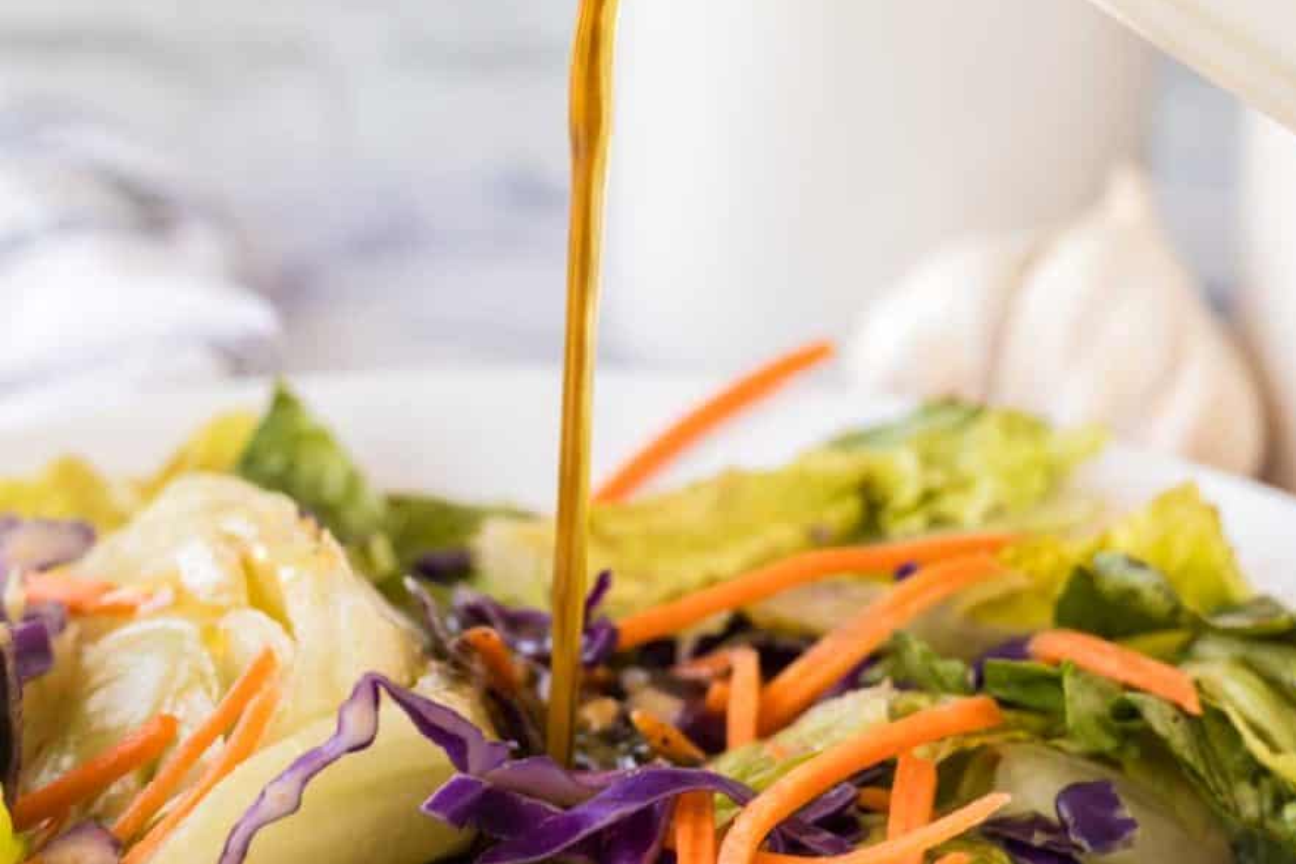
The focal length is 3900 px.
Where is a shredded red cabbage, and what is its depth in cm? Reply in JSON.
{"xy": [276, 808], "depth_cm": 45.6}
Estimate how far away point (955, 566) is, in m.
0.546
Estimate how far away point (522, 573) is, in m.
0.569
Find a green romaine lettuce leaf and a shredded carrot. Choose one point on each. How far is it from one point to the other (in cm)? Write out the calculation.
Green romaine lettuce leaf: at (804, 504), depth ~ 59.0 cm
Shredded carrot: at (794, 576), depth ~ 54.9 cm
Difference in the image plane ~ 0.7 cm
Depth difference = 59.0 - 54.9 = 4.1 cm
Total distance = sqrt(difference in the image plane**2 + depth difference**2) = sqrt(0.7**2 + 4.1**2) = 4.2 cm
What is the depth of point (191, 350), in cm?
68.6
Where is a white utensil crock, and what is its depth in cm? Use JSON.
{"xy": [817, 34], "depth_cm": 68.8}
